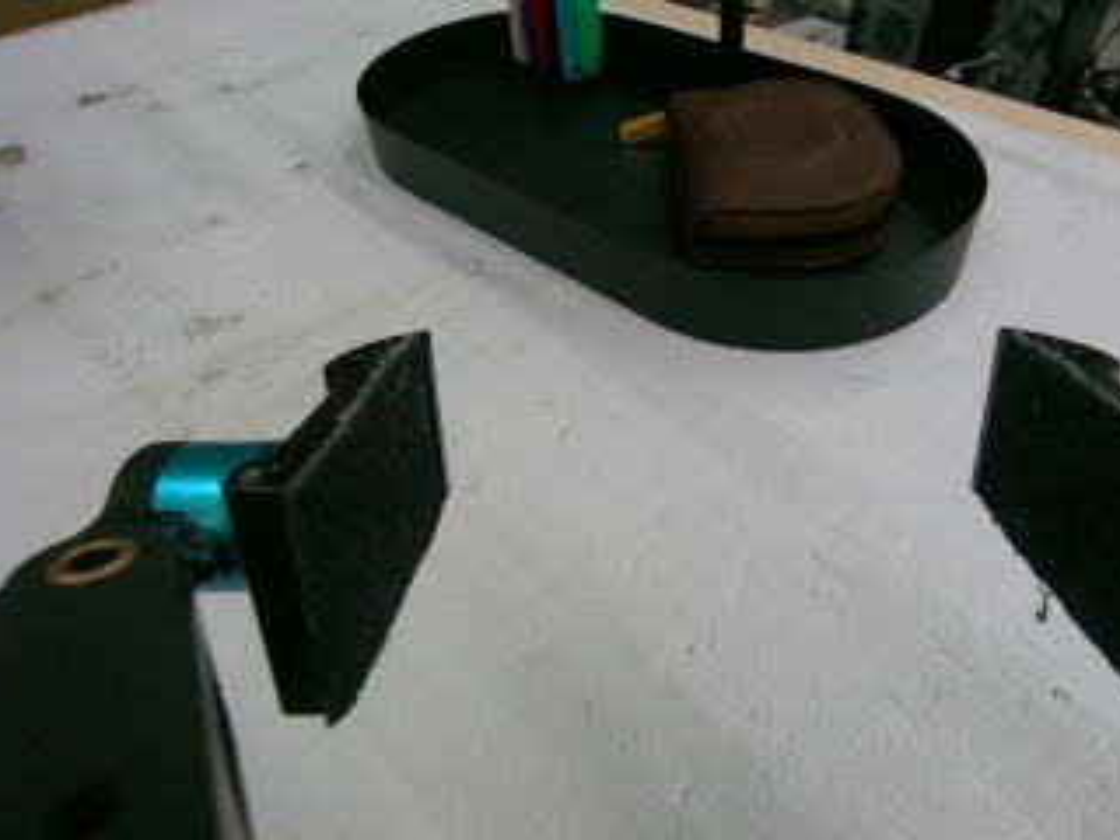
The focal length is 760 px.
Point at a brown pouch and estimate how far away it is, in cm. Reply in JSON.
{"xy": [789, 162], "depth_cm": 28.8}
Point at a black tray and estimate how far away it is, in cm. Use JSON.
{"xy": [495, 134], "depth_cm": 37.3}
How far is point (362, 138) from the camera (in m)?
0.38
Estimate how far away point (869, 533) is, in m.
0.21
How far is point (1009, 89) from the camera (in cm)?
152.2
